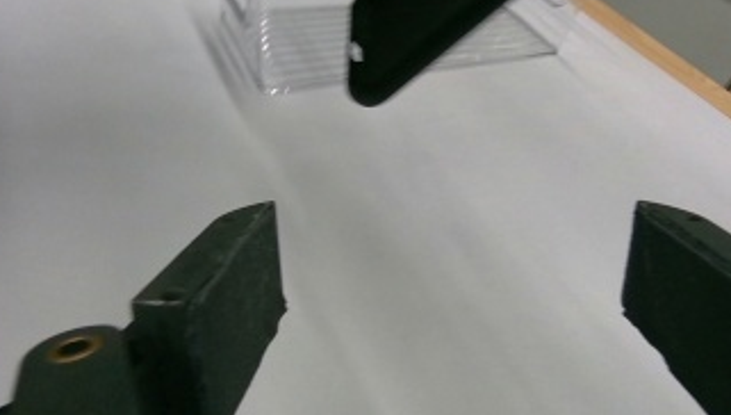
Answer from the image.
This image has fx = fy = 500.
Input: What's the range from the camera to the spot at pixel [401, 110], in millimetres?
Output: 309 millimetres
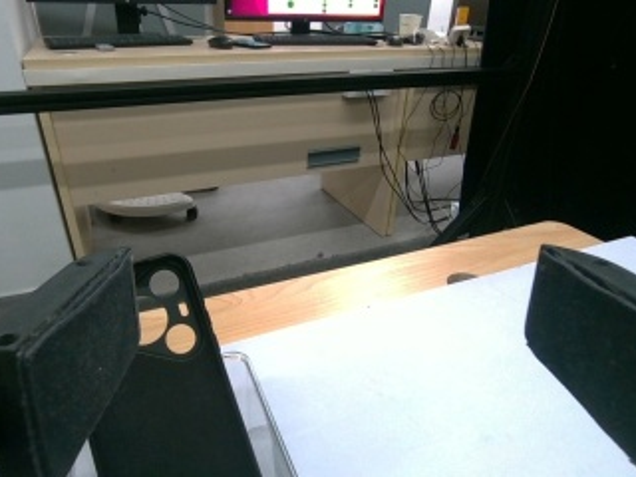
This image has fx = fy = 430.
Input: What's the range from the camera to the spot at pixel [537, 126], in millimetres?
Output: 1405 millimetres
